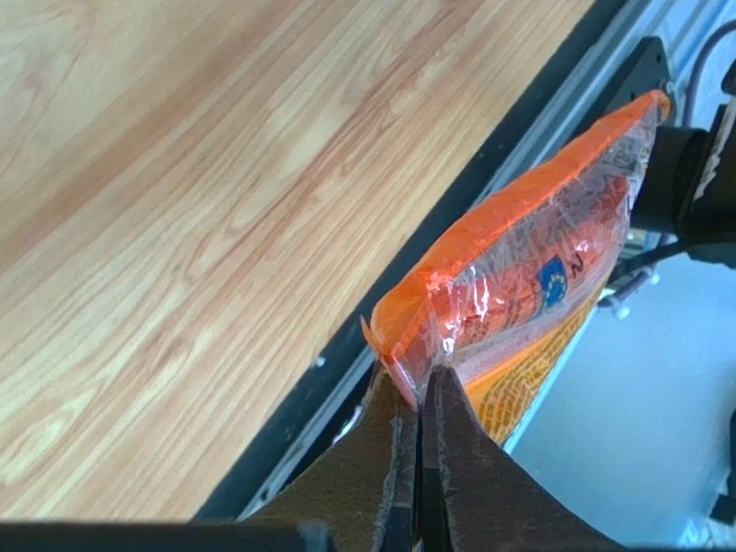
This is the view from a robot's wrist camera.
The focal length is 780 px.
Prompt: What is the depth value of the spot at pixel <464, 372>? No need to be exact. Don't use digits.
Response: Six inches.

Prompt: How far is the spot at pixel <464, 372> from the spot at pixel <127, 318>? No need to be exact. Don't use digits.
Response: Seven inches.

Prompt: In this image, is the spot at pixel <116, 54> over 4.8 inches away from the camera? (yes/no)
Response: Yes.

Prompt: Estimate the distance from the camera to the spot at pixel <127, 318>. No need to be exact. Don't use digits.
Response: Eleven inches.

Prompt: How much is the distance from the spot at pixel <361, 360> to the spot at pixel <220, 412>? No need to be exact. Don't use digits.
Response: Three inches.

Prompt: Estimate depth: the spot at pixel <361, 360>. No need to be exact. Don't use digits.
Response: Fifteen inches.

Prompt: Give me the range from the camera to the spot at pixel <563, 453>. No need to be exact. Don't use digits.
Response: Twenty inches.

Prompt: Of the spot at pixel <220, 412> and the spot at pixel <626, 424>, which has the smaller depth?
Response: The spot at pixel <220, 412>.

